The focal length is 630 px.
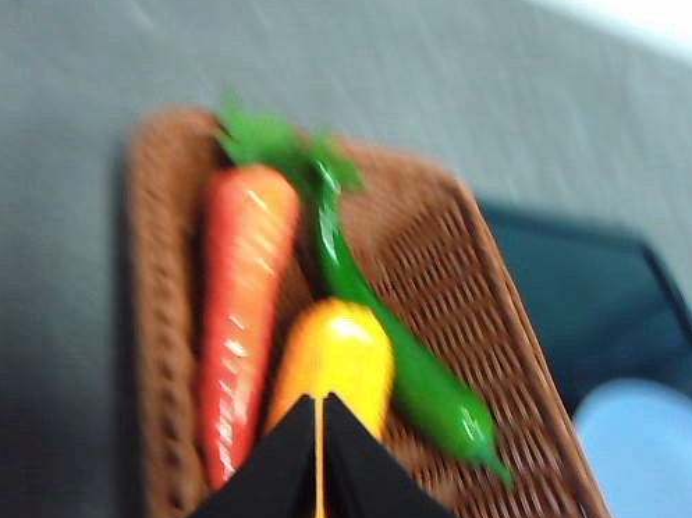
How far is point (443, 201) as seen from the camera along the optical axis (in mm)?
370

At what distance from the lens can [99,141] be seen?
0.343 metres

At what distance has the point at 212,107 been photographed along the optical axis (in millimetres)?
402

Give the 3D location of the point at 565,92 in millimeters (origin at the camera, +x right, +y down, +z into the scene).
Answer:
(233, -177, 682)

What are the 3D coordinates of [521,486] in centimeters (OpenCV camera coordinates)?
(8.1, 10.6, 29.8)

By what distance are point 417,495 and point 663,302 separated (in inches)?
19.70

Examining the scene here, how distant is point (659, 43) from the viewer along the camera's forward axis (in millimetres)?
946

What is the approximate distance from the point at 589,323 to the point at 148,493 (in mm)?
351

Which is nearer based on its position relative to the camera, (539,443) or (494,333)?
(539,443)

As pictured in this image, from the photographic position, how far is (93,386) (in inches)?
10.53

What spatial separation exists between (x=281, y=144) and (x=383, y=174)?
7.0 centimetres

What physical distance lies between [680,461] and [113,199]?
0.390 m

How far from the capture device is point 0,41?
0.350 m

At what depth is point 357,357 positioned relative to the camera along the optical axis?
27.0cm

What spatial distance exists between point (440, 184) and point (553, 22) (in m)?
0.528

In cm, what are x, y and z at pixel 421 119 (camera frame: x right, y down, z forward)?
(6.1, -11.3, 51.3)

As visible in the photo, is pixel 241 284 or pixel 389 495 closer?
pixel 389 495

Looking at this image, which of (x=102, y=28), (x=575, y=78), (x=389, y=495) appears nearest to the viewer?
(x=389, y=495)

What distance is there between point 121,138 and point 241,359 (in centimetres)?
16.5

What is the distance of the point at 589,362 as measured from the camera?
432mm

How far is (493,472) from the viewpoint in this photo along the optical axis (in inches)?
11.93

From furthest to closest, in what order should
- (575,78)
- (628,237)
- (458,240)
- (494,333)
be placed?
(575,78), (628,237), (458,240), (494,333)
